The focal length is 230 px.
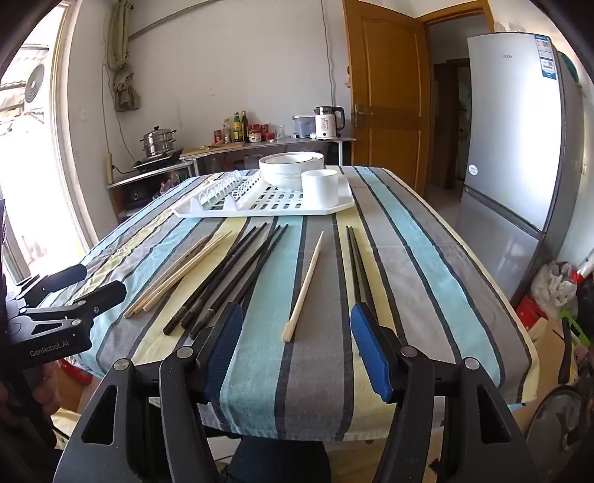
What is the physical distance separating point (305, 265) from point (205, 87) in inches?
75.71

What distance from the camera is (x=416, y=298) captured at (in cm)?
22.4

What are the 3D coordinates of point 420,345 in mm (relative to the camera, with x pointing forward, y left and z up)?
(172, -114, -87)

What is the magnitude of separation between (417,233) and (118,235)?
24.29 inches

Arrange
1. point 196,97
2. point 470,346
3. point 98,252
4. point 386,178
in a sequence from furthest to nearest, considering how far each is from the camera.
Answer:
point 196,97 → point 386,178 → point 98,252 → point 470,346

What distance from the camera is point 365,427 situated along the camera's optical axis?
5.18 inches

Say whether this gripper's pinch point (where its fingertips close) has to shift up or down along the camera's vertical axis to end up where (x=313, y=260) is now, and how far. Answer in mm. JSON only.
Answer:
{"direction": "up", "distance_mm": 23}

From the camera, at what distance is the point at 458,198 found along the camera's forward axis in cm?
244.8

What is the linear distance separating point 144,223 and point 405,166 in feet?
6.327

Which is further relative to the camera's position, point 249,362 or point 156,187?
point 156,187

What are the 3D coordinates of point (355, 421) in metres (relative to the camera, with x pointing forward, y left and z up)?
(0.132, -0.046, -0.130)

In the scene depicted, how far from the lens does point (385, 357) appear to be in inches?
2.86

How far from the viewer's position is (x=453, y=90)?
2028 mm

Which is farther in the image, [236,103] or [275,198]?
[236,103]

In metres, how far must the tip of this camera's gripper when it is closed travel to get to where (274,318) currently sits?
0.096

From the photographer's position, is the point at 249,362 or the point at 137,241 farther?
the point at 137,241

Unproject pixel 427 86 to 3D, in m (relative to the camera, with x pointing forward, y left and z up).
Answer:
(1.323, -1.123, 1.390)

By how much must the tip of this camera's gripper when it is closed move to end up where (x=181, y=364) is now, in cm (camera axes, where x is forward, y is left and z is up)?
(-6.4, 4.1, -0.4)

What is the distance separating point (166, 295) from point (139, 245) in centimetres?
19.7

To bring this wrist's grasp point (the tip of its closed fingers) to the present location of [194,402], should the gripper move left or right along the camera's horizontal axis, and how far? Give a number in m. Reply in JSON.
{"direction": "left", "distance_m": 0.032}

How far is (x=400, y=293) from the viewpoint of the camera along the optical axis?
0.768ft

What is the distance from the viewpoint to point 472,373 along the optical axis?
5.4cm

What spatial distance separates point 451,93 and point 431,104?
150.8 centimetres

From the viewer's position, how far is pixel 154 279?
0.907 feet

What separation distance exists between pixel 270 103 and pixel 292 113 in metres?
0.208

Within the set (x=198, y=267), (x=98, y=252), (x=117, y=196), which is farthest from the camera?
(x=117, y=196)

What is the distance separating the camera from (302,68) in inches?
58.01
